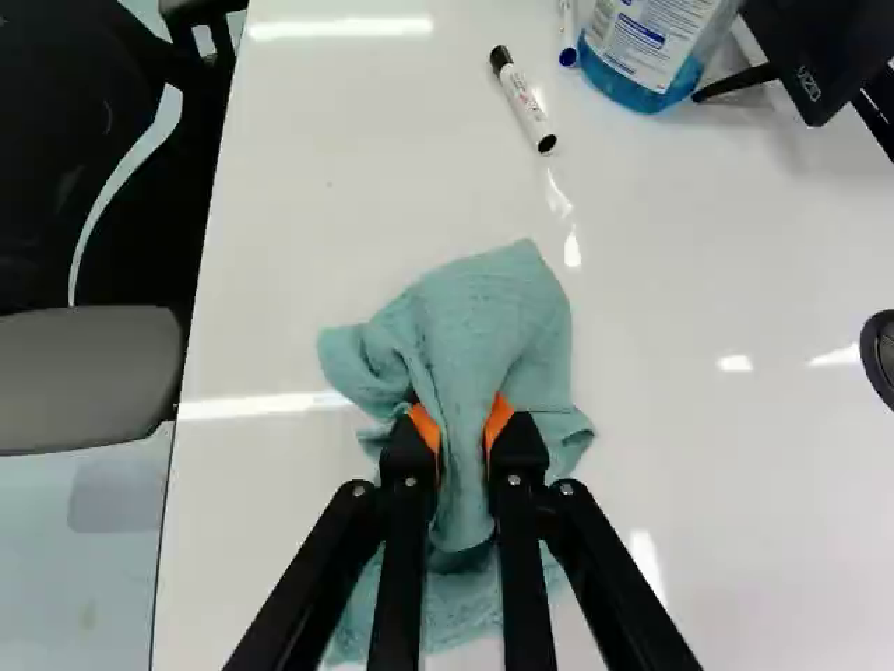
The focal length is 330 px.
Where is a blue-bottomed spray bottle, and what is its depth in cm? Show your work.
Location: (650, 51)
Edges: (572, 57), (711, 57)
Size in pixels = 711 - 572 = 139 px
Actual size ≈ 11.7 cm
Distance from the camera = focal length * actual size / size in pixels = 330 * 11.7 / 139 = 27.8 cm
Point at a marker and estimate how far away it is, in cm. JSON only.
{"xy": [523, 101], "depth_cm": 28.2}
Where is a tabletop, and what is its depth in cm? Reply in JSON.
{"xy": [306, 182], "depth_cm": 26.6}
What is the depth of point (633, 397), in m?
0.214
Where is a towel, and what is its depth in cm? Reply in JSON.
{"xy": [482, 327], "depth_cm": 14.4}
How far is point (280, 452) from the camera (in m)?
0.200
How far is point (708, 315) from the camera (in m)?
0.235
